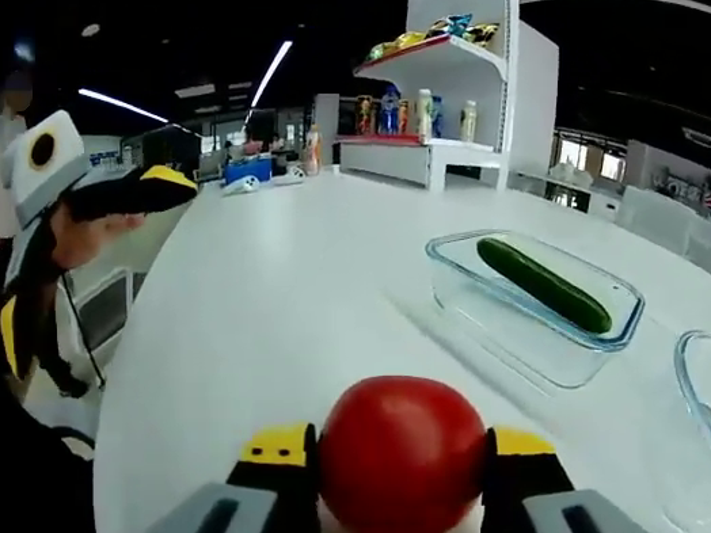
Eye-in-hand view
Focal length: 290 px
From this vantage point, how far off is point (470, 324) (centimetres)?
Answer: Somewhere near 24.0 cm.
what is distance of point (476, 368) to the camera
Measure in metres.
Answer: That's 0.190 m.
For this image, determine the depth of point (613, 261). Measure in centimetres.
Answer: Roughly 37.2 cm from the viewpoint.
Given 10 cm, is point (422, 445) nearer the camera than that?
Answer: yep
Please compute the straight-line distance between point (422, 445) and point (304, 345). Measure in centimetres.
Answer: approx 16.7 cm
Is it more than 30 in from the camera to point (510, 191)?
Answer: yep
